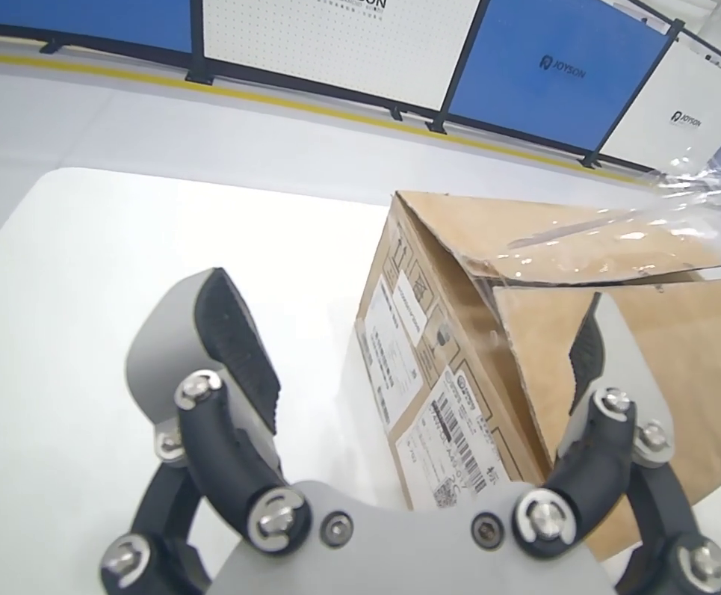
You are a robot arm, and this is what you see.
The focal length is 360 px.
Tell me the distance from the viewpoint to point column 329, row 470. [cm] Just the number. 28.6
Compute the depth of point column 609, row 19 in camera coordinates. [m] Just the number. 1.968
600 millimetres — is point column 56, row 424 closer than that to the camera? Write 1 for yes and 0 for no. 1
